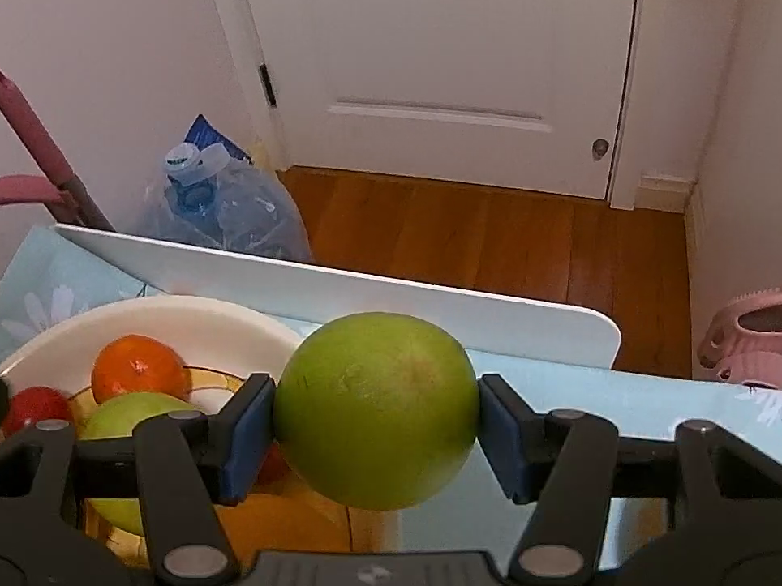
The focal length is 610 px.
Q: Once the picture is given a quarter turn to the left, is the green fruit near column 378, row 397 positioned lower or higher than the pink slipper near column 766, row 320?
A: lower
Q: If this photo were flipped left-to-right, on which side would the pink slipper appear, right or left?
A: left
